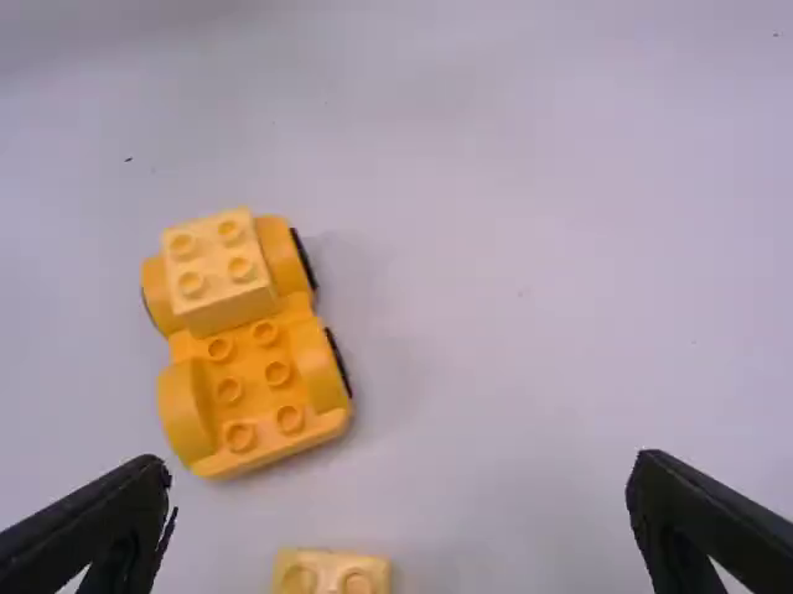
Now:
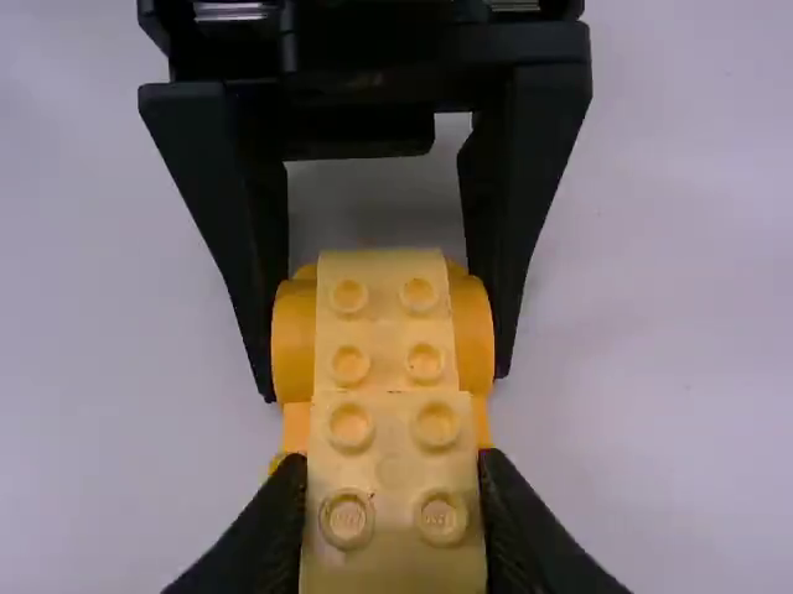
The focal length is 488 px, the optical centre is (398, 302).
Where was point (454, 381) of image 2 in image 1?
moved
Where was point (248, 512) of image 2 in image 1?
on the gripper
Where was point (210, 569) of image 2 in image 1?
on the gripper
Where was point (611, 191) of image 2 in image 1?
[377, 163]
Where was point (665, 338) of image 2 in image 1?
[424, 259]
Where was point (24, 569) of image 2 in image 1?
out of view
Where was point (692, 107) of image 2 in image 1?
[436, 84]
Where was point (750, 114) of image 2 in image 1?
[480, 79]
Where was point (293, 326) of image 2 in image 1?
moved
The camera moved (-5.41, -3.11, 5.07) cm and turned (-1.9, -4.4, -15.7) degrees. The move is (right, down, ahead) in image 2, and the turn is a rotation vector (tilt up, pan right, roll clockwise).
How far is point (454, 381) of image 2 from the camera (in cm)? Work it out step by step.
Same point in image 1: it moved, so can't triangulate
Depth by eye: about 10.6 cm
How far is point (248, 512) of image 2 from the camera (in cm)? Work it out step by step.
Same point in image 1: it moves with the camera, so can't triangulate
Depth by eye: about 6.8 cm
